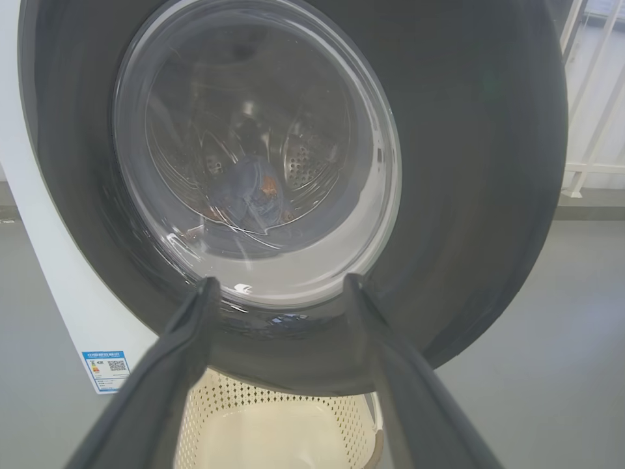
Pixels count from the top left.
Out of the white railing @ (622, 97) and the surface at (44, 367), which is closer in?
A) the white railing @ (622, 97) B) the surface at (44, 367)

B)

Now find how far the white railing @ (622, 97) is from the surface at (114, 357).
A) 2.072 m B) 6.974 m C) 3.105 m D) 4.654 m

A)

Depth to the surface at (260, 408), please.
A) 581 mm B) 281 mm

A)

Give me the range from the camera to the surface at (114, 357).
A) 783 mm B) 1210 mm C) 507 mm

C)

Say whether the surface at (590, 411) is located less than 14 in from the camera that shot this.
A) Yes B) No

B)

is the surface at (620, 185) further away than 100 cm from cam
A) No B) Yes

B)

